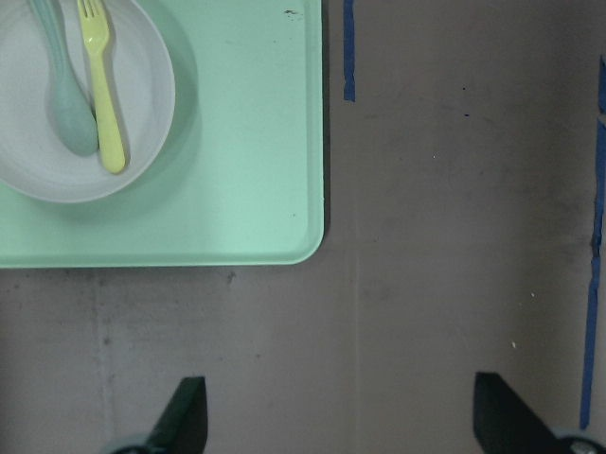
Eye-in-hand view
| the surface at (163, 119) camera distance | 403 mm |
| d(the surface at (329, 212), the surface at (236, 132)) | 116 mm |
| d(the surface at (163, 119), the surface at (132, 168)) | 55 mm |
| lens-to-surface at (236, 132) distance | 409 mm |
| the surface at (329, 212) camera distance | 420 mm |
| the surface at (138, 342) distance from lens | 433 mm |
| the surface at (1, 348) camera depth | 433 mm |
| the surface at (313, 49) camera distance | 400 mm |
